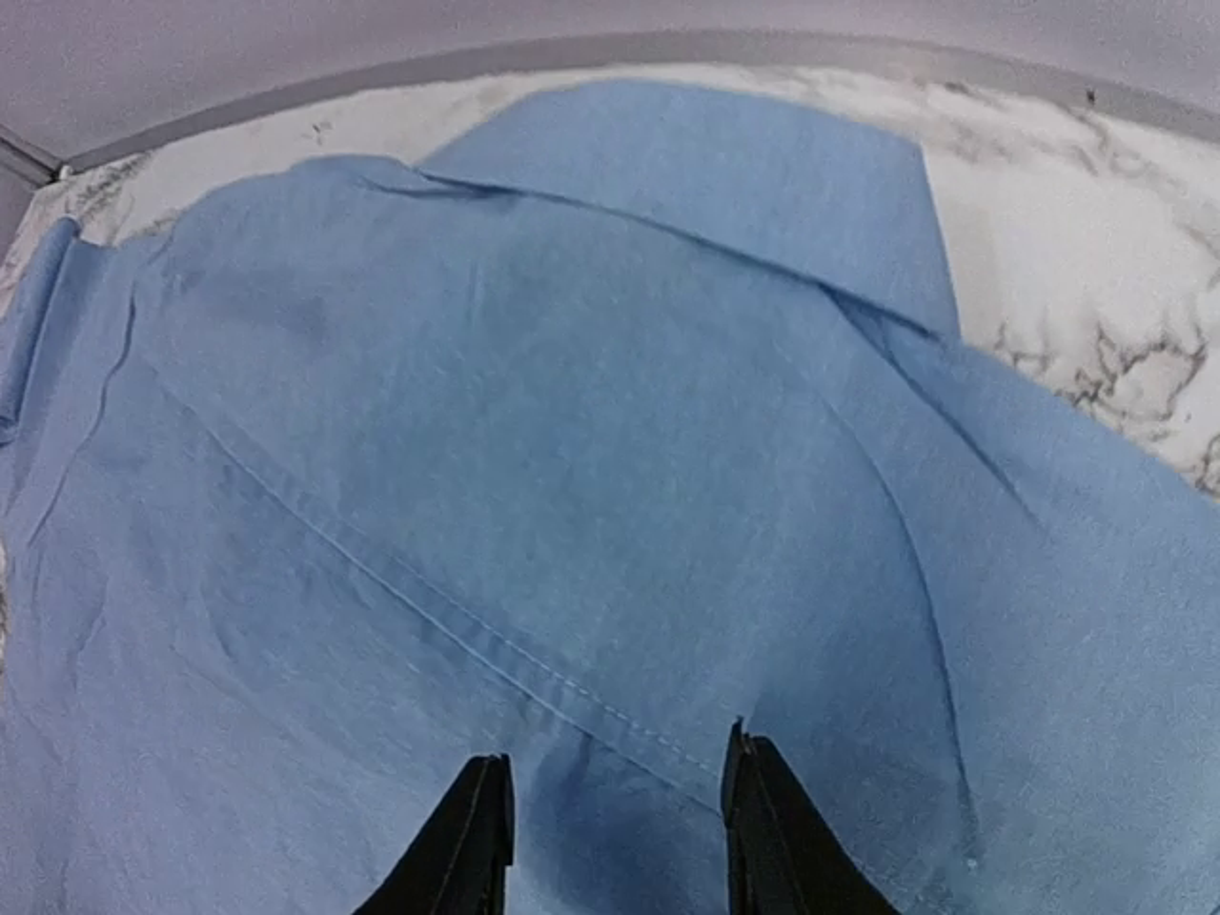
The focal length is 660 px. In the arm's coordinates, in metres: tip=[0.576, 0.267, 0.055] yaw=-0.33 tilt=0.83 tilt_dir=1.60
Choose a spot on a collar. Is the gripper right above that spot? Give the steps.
Collar: at (715, 182)
Where the gripper would land: (647, 761)
Offset right in the picture ≈ 0.023 m
Offset up in the picture ≈ 0.117 m
Picture right, in the arm's axes = (cos(yaw), sin(yaw)) = (cos(-0.33), sin(-0.33)) = (0.946, -0.324)
Picture up, in the arm's axes = (-sin(yaw), cos(yaw)) = (0.324, 0.946)
Move = offset right × picture right + offset up × picture up = 0.023 × (0.946, -0.324) + 0.117 × (0.324, 0.946) = (0.060, 0.103) m
New position = tip + move = (0.576, 0.267) + (0.060, 0.103) = (0.636, 0.370) m
Distance to move = √(0.060² + 0.103²) = 0.119 m
Lined up (within 0.02 m)? 0.119 ≥ 0.02, so no
